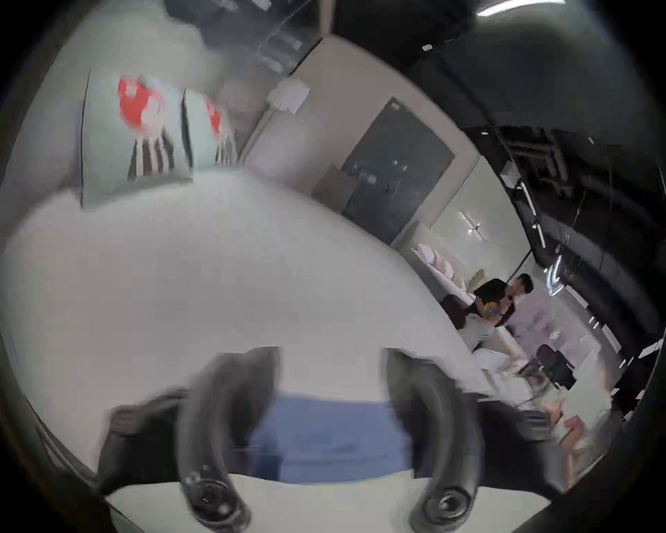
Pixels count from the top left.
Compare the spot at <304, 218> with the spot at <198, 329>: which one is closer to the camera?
spot at <198, 329>
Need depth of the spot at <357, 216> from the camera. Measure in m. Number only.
3.03
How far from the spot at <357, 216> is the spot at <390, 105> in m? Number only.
1.83
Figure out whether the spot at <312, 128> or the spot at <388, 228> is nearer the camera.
spot at <312, 128>
